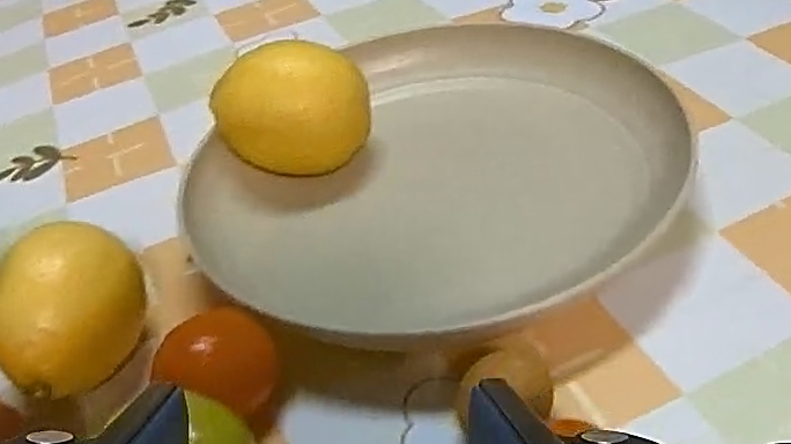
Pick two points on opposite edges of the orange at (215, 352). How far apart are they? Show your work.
Real size ≈ 3.6 cm
Edge pixels: (168, 334), (277, 377)
Size in the image = sqrt((277 - 168)^2 + (377 - 334)^2) = 117 px
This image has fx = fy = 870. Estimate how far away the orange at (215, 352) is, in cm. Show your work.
Depth = focal length * real size / size in the image = 870 * 3.6 / 117 = 26.8 cm
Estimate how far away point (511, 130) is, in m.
0.36
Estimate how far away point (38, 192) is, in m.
0.41
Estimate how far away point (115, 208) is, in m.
0.39
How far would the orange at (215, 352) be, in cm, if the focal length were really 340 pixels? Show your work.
Depth = focal length * real size / size in the image = 340 * 3.6 / 117 = 10.5 cm
